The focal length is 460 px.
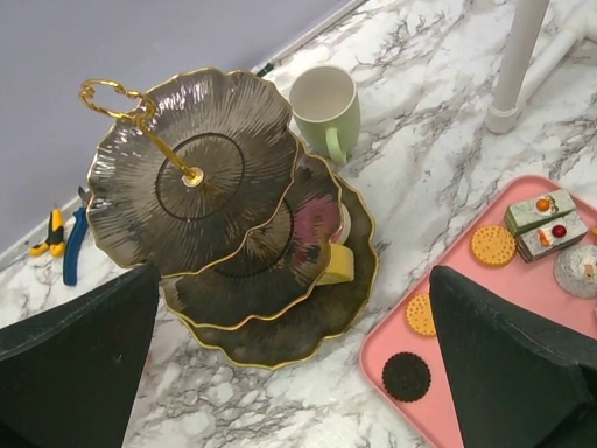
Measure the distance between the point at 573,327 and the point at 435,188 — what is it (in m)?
0.212

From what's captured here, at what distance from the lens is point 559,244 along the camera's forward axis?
463mm

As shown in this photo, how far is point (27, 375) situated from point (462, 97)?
0.609 meters

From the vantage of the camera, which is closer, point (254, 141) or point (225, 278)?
point (254, 141)

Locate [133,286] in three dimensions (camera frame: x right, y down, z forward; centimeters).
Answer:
(-4.6, 1.7, 13.0)

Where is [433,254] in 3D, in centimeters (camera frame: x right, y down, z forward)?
(15.6, 3.6, 52.6)

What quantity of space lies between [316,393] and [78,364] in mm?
433

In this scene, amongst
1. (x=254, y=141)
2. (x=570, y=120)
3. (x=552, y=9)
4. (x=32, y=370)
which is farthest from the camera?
(x=552, y=9)

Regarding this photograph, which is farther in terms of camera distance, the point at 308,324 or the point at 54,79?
the point at 54,79

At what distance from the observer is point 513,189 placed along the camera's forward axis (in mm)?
527

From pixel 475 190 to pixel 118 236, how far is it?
404mm

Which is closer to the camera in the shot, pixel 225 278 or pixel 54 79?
pixel 225 278

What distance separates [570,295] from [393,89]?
0.342m

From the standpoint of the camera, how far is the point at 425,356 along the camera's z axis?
0.483 m

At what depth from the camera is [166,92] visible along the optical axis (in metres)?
0.359

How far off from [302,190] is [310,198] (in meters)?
0.014

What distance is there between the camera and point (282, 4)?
2.135 feet

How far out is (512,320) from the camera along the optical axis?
9.4 centimetres

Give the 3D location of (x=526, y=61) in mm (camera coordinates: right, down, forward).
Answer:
(226, -161, 440)

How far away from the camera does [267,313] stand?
0.397 m

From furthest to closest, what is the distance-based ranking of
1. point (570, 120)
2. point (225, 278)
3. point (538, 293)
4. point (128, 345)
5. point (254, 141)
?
point (570, 120) → point (538, 293) → point (225, 278) → point (254, 141) → point (128, 345)

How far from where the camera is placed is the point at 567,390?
0.068m

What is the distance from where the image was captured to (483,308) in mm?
103
